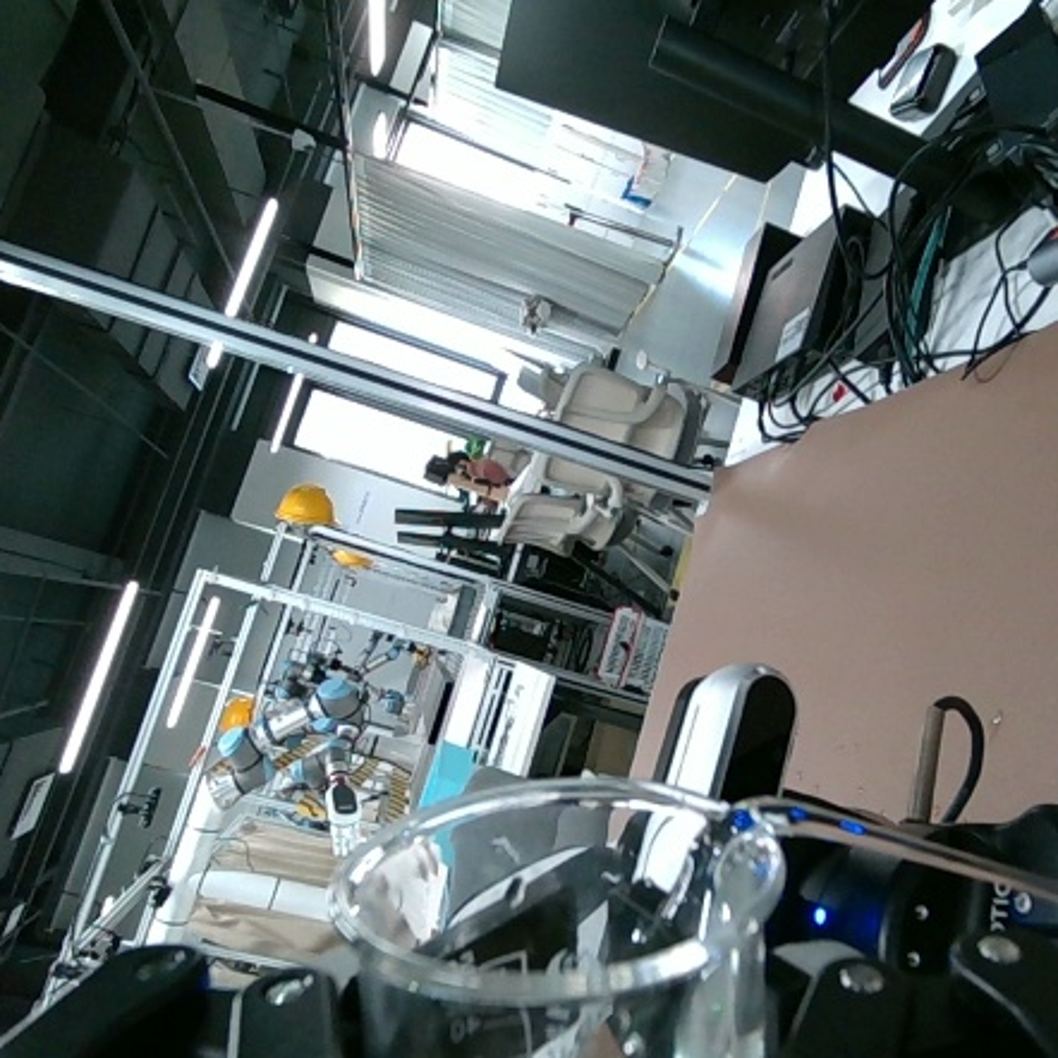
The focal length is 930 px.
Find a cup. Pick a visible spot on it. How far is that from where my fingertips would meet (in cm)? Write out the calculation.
Where the fingertips would meet: pixel (600, 887), depth ≈ 16.4 cm
Cup: pixel (556, 934), depth ≈ 13.7 cm
Ahead = object depth - fingertip depth = 13.7 - 16.4 = -2.7 cm
Right of the fingertips ≈ -0.5 cm
Down from the fingertips ≈ -0.3 cm
Total distance = √(ahead² + right² + down²) = √((-2.7)² + (-0.5)² + (-0.3)²) = 2.8 cm
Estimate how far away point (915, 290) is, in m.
0.858
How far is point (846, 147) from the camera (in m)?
0.777
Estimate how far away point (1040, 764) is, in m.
0.545
